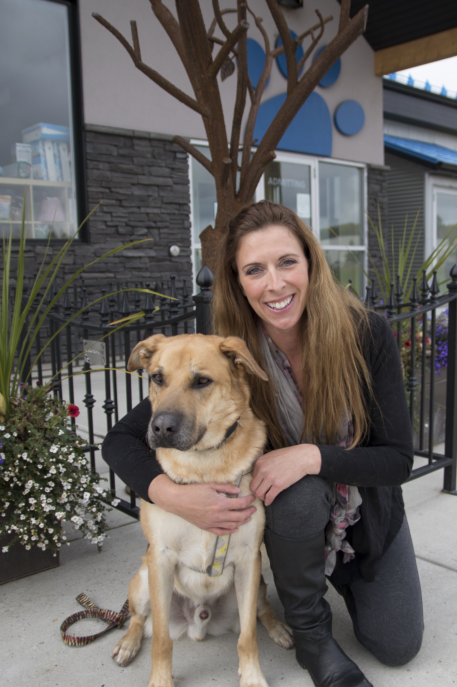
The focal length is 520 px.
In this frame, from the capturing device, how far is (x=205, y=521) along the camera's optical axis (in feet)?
5.70

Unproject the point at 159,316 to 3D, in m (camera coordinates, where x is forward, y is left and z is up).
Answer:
(5.38, 0.72, 0.28)

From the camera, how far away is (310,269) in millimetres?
2121

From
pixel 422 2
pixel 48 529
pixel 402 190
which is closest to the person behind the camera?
pixel 48 529

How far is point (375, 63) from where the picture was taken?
33.0 feet

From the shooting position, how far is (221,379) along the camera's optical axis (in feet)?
6.06

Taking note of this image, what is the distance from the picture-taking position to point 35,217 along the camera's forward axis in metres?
6.48

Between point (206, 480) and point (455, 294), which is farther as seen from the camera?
point (455, 294)

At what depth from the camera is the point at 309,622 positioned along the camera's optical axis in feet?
5.92

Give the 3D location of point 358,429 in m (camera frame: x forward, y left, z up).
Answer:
(2.00, -0.51, -0.33)

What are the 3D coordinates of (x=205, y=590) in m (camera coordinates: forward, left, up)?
(1.88, 0.08, -0.90)

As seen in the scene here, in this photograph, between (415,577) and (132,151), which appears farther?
(132,151)

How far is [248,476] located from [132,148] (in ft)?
20.4

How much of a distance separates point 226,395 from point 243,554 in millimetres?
560

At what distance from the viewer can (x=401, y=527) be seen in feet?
6.91

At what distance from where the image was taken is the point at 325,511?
5.90 feet

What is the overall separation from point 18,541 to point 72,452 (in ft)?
1.52

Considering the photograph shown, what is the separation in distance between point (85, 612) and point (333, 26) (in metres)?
10.1

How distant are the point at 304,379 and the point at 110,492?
136 centimetres

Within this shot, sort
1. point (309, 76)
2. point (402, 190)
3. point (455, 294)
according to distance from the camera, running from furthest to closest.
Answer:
point (402, 190), point (309, 76), point (455, 294)

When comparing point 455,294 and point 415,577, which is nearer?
point 415,577

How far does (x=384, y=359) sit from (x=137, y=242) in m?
1.19

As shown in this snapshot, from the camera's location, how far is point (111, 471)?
2.95m
